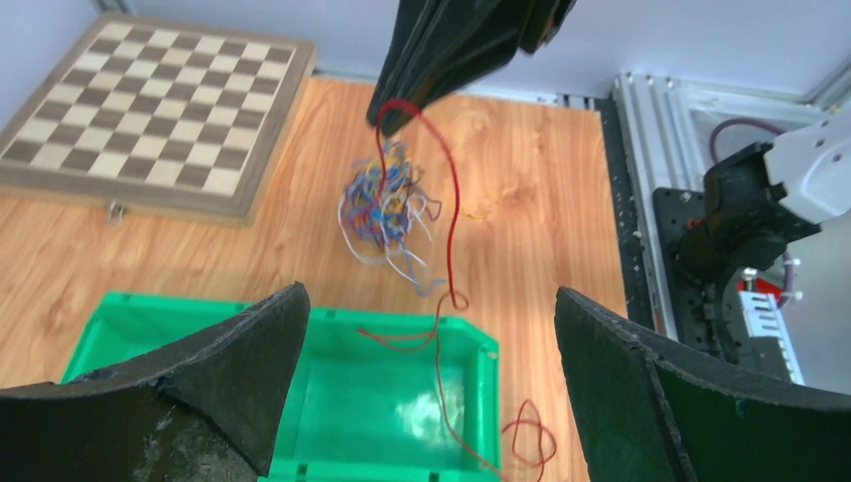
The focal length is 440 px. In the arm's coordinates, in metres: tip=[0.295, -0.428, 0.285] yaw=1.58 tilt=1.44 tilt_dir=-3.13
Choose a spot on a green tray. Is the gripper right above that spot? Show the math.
Green tray: pixel (361, 431)
Where the gripper would land: (421, 426)
Error right in the image ≈ -0.052 m
Error up in the image ≈ -0.006 m
Image right, in the arm's axes = (cos(yaw), sin(yaw)) = (cos(1.58), sin(1.58)) = (-0.009, 1.000)
Image up, in the arm's axes = (-sin(yaw), cos(yaw)) = (-1.000, -0.009)
Move = error right * image right + error up * image up = -0.052 * (-0.009, 1.000) + (-0.006) * (-1.000, -0.009) = (0.006, -0.052) m
Goal = tip + move = (0.295, -0.428) + (0.006, -0.052) = (0.301, -0.480) m
Length of the move = sqrt(0.006^2 + (-0.052)^2) = 0.052 m
Lined up (within 0.02 m)? 0.052 >= 0.02, so no
